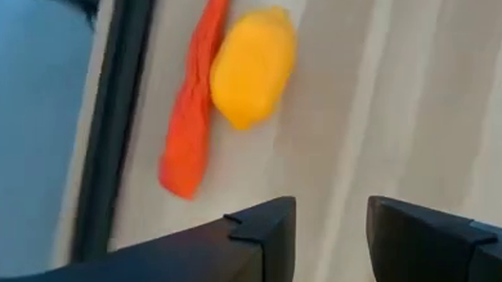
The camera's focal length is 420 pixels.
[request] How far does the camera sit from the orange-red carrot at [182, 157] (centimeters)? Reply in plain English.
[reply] Measured from the camera, the orange-red carrot at [182, 157] is 26.3 cm away.
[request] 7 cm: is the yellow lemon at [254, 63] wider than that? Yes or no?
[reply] no
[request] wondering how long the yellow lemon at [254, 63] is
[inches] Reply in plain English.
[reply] The estimate for the length of the yellow lemon at [254, 63] is 3.0 in.
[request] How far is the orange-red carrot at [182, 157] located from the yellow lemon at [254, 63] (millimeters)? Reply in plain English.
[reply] The 3D distance between the orange-red carrot at [182, 157] and the yellow lemon at [254, 63] comes to 75 mm.
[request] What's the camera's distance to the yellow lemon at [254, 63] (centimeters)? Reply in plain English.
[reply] The estimated depth of the yellow lemon at [254, 63] from the camera is 25.0 cm.
